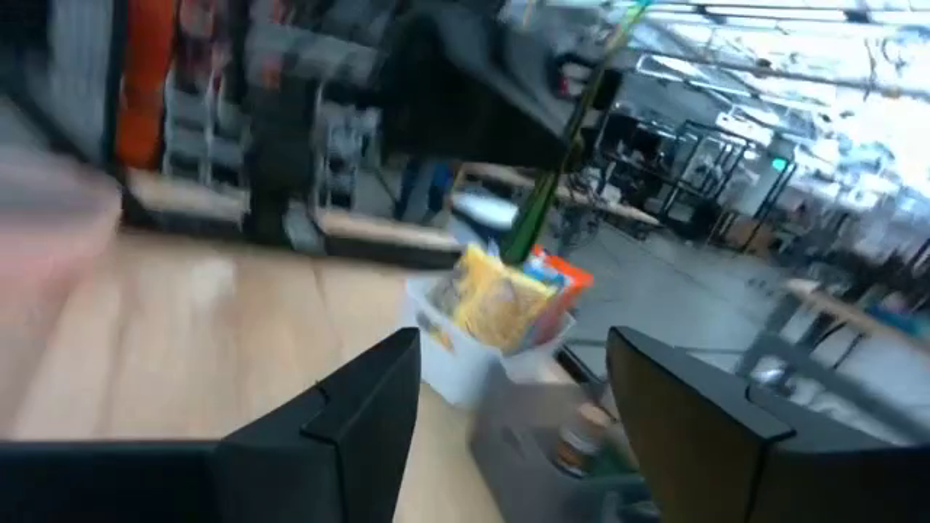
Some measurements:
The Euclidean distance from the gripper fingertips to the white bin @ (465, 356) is 35.3 centimetres.
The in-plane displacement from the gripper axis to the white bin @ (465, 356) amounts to 1.4 centimetres to the left and 18.8 centimetres down.
